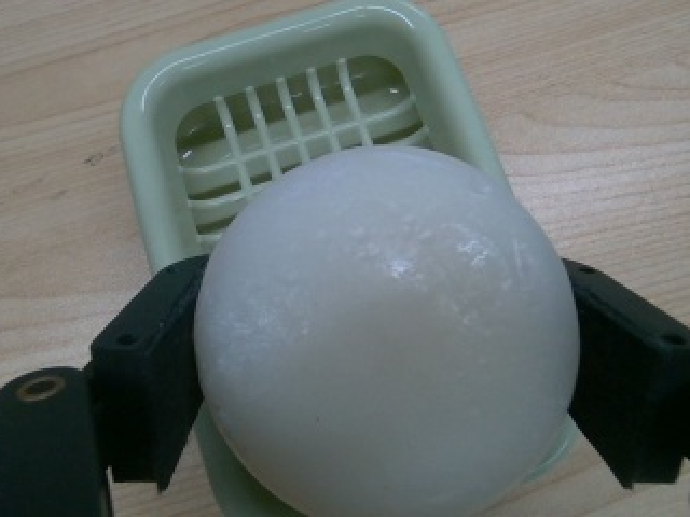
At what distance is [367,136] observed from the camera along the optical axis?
0.424 feet

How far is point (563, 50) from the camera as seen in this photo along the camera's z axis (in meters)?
0.152

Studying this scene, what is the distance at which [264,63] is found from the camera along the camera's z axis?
0.121 m

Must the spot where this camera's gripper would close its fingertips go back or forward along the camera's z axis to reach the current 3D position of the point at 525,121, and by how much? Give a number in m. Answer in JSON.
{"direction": "forward", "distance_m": 0.034}

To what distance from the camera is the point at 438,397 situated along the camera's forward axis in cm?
6.9

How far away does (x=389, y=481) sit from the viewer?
6.8cm

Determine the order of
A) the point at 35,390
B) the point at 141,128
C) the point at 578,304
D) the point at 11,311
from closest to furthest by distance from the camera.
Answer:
the point at 35,390, the point at 578,304, the point at 141,128, the point at 11,311

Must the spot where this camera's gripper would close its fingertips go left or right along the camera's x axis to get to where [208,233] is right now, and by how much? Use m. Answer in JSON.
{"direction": "left", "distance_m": 0.041}

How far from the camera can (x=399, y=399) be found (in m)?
0.068

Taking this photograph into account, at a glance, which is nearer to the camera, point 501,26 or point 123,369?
point 123,369

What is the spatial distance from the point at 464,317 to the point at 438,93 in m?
0.068

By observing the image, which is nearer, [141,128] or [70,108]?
[141,128]

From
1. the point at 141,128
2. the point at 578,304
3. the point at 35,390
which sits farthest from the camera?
the point at 141,128

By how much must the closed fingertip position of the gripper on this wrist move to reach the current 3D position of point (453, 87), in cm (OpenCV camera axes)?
(2.2, -4.9, 0.1)

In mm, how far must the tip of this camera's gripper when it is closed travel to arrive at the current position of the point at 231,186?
47

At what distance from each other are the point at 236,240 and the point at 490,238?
0.040m

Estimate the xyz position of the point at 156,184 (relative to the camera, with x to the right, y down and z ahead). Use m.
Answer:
(-0.045, -0.018, 0.111)

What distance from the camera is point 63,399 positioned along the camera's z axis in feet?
0.197

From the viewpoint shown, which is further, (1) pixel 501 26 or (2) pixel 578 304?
(1) pixel 501 26

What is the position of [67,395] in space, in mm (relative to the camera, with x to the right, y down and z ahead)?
(-37, 18, 61)

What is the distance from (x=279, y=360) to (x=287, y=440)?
0.039 feet

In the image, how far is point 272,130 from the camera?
0.130 metres

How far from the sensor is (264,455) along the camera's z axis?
0.233 feet

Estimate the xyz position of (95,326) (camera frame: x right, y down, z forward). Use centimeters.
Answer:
(-7.4, 2.0, 13.5)

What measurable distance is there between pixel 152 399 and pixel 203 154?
8.1cm

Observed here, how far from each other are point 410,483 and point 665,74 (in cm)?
15.4

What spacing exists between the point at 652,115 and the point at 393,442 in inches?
5.52
